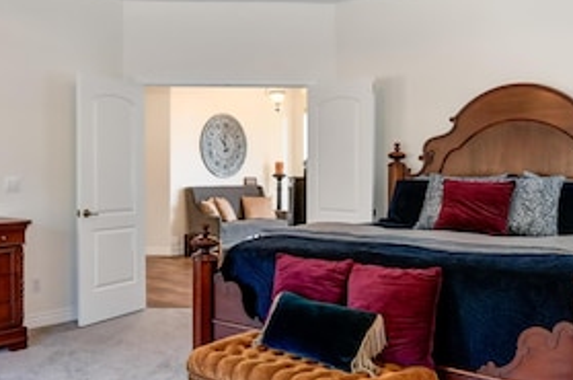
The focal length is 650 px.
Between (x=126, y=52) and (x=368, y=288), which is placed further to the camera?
(x=126, y=52)

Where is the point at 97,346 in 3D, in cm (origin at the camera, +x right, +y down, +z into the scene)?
(-133, 110, 466)

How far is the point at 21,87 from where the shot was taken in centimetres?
507

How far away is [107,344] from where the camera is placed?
471 cm

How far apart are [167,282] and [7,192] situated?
2484mm

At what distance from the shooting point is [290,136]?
10309mm

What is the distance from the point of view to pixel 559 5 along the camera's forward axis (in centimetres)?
465

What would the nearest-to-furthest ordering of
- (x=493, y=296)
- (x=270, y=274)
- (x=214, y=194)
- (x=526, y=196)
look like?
(x=493, y=296), (x=270, y=274), (x=526, y=196), (x=214, y=194)

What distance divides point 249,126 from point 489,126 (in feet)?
17.8

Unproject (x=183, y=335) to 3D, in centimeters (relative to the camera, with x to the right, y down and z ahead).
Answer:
(-77, 109, 496)

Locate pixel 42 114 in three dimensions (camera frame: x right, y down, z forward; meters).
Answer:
(-1.96, -0.61, 5.22)

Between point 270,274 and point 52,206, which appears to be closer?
point 270,274

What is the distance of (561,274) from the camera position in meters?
2.56

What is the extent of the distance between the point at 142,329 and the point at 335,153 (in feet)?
7.04

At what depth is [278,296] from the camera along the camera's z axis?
2987 mm

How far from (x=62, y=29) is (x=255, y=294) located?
3.16 metres

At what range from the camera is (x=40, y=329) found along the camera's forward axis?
16.8 ft

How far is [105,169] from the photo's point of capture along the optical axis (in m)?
5.44

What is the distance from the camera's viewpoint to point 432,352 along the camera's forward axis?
2.76m

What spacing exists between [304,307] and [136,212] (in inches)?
129

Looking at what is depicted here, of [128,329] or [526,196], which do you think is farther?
[128,329]

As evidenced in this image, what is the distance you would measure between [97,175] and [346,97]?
2171mm

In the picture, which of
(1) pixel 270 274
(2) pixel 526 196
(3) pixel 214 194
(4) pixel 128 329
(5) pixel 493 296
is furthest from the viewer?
(3) pixel 214 194
